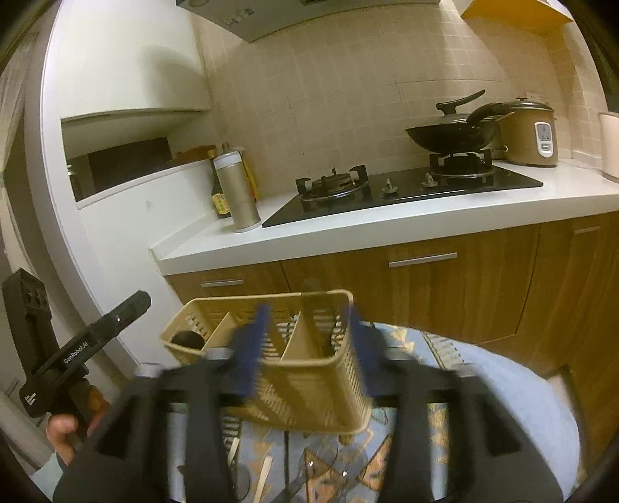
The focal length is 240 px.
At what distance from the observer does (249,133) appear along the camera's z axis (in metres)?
0.959

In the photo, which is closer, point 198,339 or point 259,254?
point 198,339

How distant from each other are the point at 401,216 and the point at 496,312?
371 mm

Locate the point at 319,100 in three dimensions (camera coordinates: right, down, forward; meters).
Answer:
(0.046, -0.622, 0.831)

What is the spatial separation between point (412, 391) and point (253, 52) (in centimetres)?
121.3

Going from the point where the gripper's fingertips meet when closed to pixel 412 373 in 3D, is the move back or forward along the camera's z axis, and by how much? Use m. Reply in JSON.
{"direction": "back", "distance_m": 0.060}

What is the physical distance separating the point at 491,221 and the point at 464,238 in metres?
0.067

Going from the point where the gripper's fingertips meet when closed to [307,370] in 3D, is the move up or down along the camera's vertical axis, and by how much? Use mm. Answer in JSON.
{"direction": "down", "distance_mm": 38}

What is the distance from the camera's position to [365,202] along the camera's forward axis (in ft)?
1.690

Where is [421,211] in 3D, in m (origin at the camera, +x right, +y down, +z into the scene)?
(0.206, -0.073, 0.394)

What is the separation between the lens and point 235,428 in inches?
8.94

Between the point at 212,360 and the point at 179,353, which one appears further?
the point at 179,353

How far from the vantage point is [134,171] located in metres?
0.837

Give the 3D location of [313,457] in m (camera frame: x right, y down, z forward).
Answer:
(0.005, 0.212, 0.178)

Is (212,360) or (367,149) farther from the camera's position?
(367,149)

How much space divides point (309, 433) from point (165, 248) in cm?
64.9

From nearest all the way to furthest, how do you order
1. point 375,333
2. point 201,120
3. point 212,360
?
point 212,360 < point 375,333 < point 201,120

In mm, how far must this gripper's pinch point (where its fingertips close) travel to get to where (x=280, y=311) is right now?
93

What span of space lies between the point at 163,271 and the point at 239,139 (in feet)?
2.269

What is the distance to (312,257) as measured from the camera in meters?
0.485

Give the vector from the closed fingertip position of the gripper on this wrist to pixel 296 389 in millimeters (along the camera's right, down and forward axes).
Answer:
(-10, 65, 27)

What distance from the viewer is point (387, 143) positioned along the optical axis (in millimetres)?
852

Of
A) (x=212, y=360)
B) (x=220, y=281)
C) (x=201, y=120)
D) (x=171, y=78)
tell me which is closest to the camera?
(x=212, y=360)

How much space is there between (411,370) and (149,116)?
3.344 feet

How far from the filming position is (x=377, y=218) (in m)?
0.423

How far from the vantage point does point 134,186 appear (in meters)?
0.548

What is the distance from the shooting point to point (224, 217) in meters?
0.880
